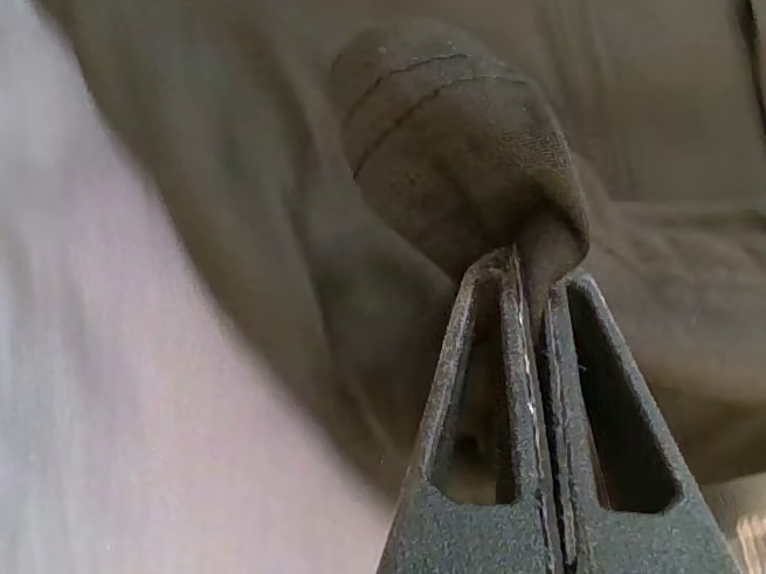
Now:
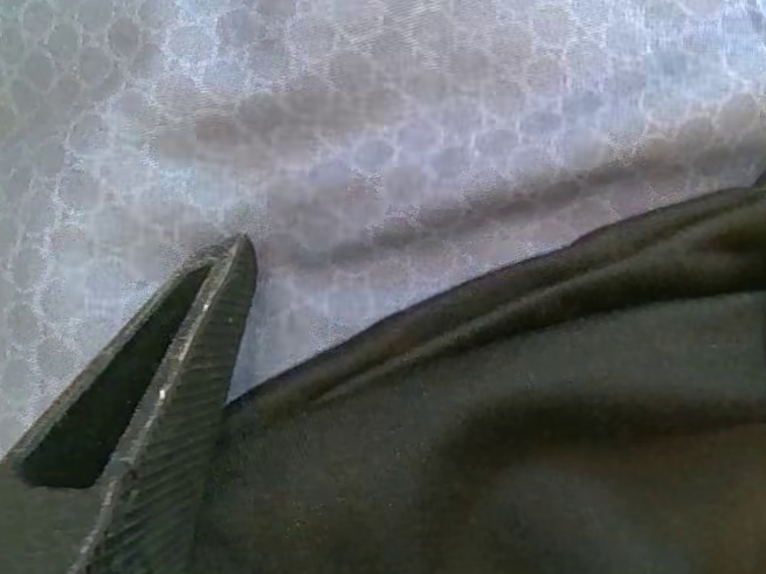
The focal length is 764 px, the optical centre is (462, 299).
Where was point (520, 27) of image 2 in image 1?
out of view
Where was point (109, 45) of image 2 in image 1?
out of view
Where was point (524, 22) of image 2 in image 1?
out of view
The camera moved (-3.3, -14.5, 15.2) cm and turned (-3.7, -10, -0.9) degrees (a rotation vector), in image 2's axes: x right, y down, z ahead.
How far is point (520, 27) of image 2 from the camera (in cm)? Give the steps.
In image 1: out of view, so can't triangulate
Depth by eye: about 12.8 cm
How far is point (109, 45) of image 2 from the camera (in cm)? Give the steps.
In image 1: out of view, so can't triangulate
Depth by eye: about 12.7 cm
